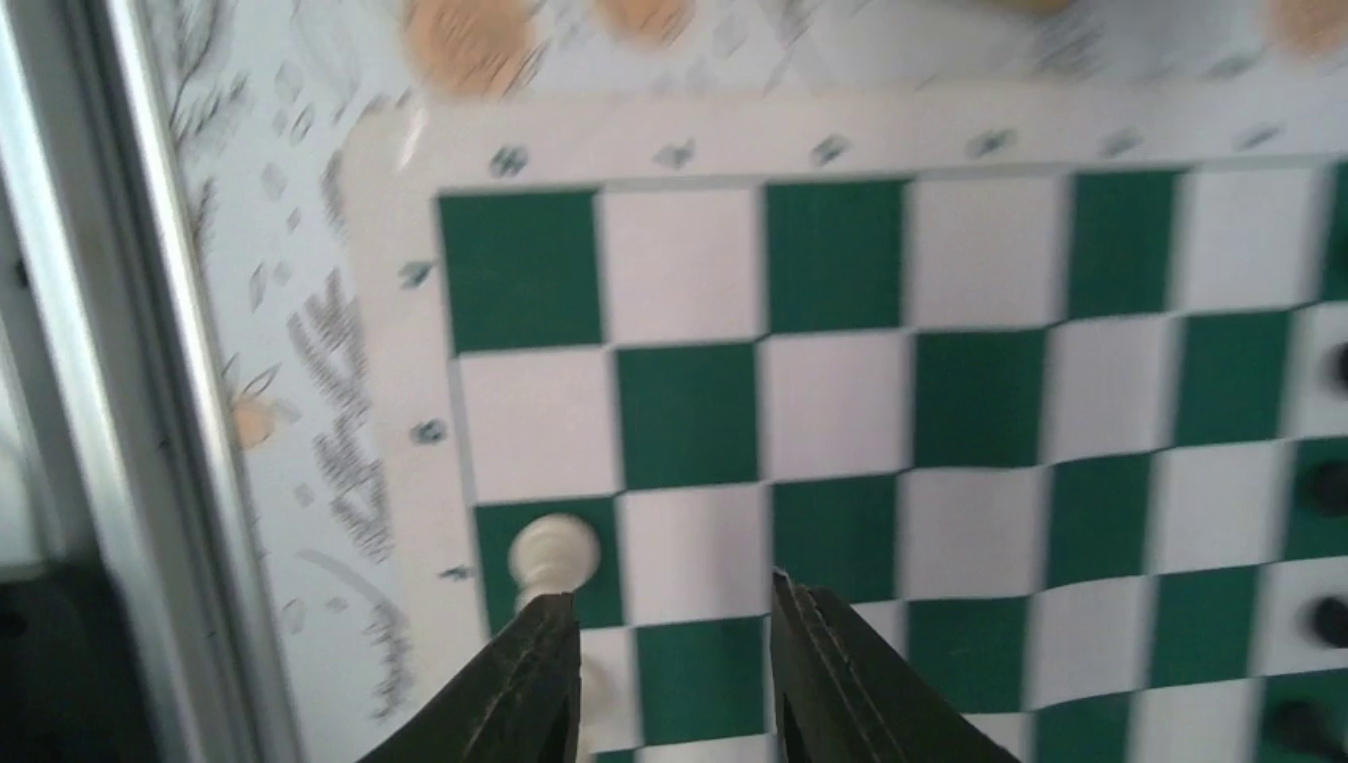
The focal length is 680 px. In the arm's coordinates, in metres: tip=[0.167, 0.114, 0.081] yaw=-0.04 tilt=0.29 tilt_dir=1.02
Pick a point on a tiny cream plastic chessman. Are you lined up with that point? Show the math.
Tiny cream plastic chessman: pixel (553, 549)
Where the gripper would land: (649, 467)
Error right in the image ≈ -0.024 m
Error up in the image ≈ -0.018 m
Image right, in the arm's axes = (cos(yaw), sin(yaw)) = (cos(-0.04), sin(-0.04)) = (0.999, -0.040)
Image up, in the arm's axes = (-sin(yaw), cos(yaw)) = (0.040, 0.999)
Move = error right × image right + error up × image up = -0.024 × (0.999, -0.040) + (-0.018) × (0.040, 0.999) = (-0.025, -0.017) m
New position = tip + move = (0.167, 0.114) + (-0.025, -0.017) = (0.142, 0.097) m
Length of the move = √((-0.025)² + (-0.017)²) = 0.030 m
Lined up (within 0.02 m)? 0.030 ≥ 0.02, so no
